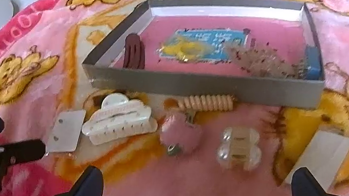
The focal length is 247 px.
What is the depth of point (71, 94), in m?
0.32
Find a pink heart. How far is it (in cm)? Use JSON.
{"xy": [181, 136], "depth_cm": 21.8}
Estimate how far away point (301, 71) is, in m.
0.26
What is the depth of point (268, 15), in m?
0.41
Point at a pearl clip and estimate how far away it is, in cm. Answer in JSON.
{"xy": [239, 154], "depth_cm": 19.3}
